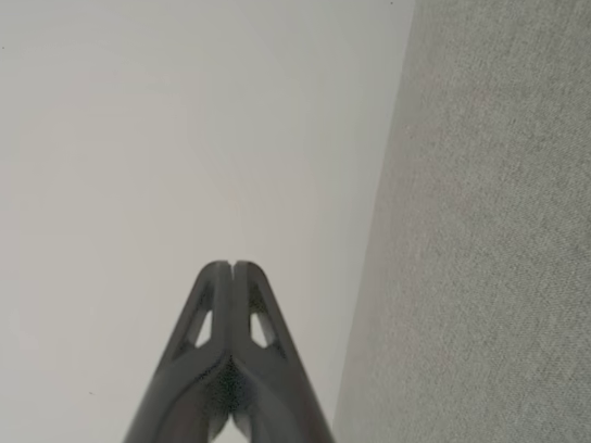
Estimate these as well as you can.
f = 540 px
Input: In this image, which is closer: the spot at 506,76 or the spot at 222,231?
A: the spot at 506,76
B: the spot at 222,231
Output: A
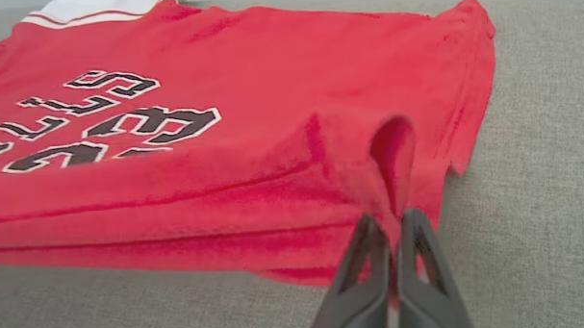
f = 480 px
Input: In this image, which is closer: the spot at 464,160 or the spot at 60,143?
A: the spot at 464,160
B: the spot at 60,143
Output: A
